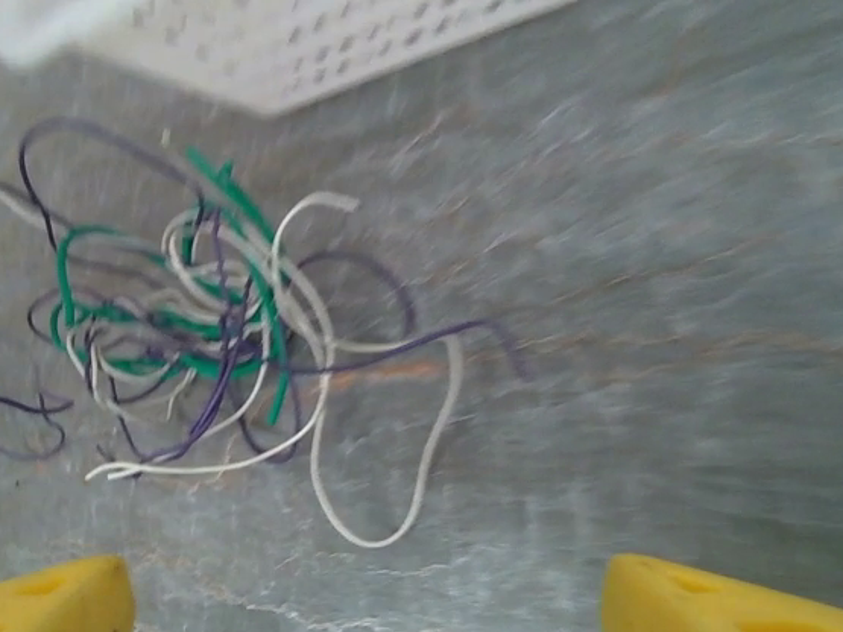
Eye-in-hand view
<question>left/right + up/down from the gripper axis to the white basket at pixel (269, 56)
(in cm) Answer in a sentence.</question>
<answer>It's 3.5 cm left and 7.8 cm up.</answer>
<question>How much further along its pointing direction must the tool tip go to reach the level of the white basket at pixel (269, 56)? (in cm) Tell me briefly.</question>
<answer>17.2 cm forward.</answer>
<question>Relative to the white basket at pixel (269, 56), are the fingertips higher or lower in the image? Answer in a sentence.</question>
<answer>The fingertips are lower in the image.</answer>
